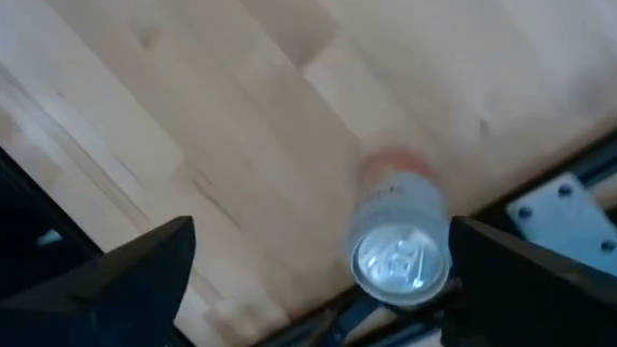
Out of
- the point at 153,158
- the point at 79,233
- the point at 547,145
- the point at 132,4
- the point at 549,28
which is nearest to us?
the point at 549,28

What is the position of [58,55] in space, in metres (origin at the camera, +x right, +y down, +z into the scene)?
(-0.256, -0.120, 0.344)

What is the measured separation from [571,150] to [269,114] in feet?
0.80

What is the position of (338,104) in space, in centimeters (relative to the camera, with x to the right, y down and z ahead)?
(2.6, -5.9, 30.3)

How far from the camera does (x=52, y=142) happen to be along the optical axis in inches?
15.03

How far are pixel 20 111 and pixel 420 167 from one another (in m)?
0.43

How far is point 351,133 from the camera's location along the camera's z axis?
0.31 metres

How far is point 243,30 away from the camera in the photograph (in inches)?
11.76

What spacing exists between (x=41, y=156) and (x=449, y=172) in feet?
1.45

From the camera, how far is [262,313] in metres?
0.40

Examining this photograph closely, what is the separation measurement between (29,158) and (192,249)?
42.3cm

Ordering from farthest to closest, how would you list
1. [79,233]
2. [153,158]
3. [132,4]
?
1. [79,233]
2. [153,158]
3. [132,4]

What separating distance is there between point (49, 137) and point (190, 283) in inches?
9.12

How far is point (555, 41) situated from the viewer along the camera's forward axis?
10.15 inches

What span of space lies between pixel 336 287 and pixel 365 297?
0.04m

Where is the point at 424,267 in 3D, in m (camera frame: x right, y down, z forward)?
(0.064, 0.052, 0.198)

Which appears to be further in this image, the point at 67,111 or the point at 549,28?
the point at 67,111

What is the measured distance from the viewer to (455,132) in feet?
0.95

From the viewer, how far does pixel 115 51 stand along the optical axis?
32.9 cm

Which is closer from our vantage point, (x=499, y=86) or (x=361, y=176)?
(x=499, y=86)

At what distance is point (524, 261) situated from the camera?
81 millimetres

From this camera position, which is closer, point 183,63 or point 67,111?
point 183,63

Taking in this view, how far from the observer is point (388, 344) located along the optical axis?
345mm
